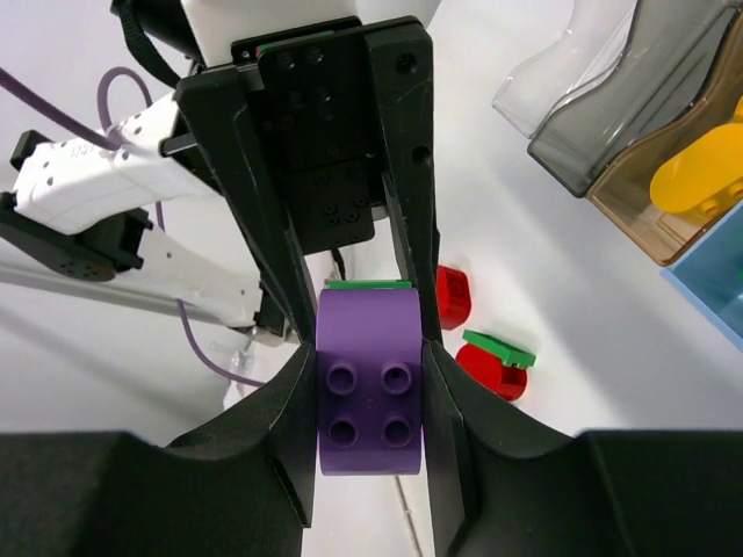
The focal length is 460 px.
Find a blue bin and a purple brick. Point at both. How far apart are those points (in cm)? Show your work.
Blue bin: pixel (714, 284), depth ≈ 25.2 cm
Purple brick: pixel (369, 400), depth ≈ 13.4 cm
Gap in the image plane ≈ 19.3 cm
Depth gap = 25.2 - 13.4 = 11.8 cm
Total distance = √(gap in the image plane² + depth gap²) = √(19.3² + 11.8²) = 22.6 cm
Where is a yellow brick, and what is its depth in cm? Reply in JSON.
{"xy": [702, 179], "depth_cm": 27.0}
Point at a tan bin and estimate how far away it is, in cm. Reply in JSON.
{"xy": [650, 222], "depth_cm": 32.6}
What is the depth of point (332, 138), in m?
0.19
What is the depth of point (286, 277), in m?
0.17
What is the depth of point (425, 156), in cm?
17.4
